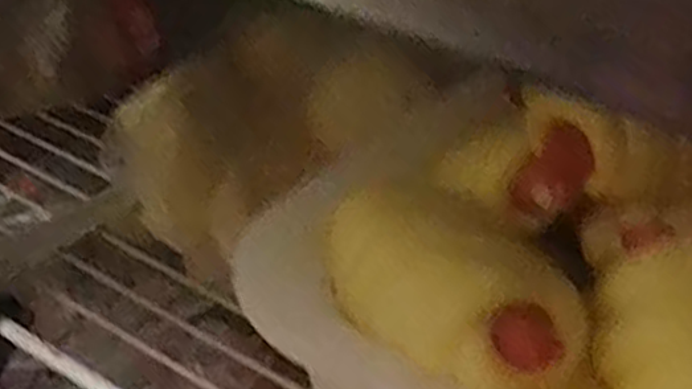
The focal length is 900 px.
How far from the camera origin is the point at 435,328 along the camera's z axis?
0.24 m

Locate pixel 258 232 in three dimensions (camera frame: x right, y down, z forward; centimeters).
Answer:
(-2.8, 1.2, 29.2)

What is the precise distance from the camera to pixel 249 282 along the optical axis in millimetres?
280

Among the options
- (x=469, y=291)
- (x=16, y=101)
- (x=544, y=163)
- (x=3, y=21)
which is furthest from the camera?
(x=16, y=101)

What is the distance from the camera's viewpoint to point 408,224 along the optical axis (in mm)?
273

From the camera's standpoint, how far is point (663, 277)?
240mm

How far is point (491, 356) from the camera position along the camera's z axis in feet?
0.78

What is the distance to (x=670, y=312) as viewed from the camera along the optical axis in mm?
235

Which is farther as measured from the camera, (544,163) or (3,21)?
(3,21)

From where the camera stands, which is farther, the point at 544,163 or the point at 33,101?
the point at 33,101

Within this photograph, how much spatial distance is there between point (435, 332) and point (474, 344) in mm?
11

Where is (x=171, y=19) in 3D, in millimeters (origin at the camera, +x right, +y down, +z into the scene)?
(-116, -116, 598)

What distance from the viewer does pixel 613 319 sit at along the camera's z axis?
0.815 feet

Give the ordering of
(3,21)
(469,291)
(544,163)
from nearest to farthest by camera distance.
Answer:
(469,291)
(544,163)
(3,21)

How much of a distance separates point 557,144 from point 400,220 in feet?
0.18

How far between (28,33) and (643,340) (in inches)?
17.04

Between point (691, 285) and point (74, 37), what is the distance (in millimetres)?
447

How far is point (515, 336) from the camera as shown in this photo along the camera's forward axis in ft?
0.78

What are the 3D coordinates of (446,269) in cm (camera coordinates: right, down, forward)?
(2.8, 2.1, 25.0)

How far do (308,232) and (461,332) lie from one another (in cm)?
8.2

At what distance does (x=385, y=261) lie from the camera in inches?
10.63

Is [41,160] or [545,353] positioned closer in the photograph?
[545,353]
